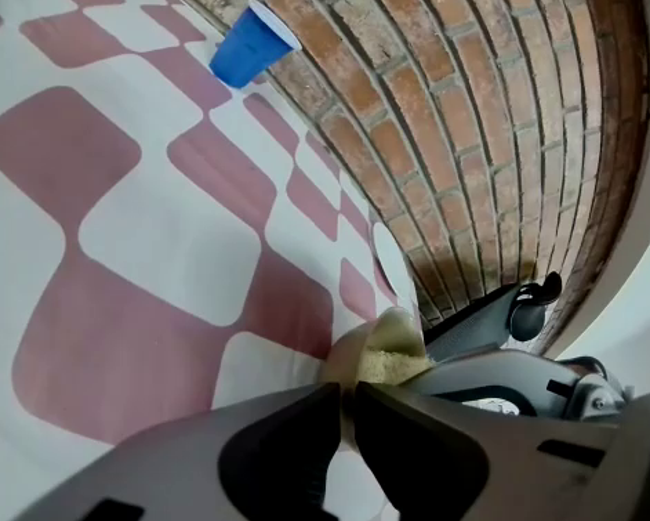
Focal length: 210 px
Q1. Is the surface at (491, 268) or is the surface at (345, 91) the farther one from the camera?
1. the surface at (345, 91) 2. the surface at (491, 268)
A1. 2

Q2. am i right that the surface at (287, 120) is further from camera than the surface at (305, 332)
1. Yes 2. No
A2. 1

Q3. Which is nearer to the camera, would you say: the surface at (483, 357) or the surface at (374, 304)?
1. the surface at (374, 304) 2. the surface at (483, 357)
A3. 2

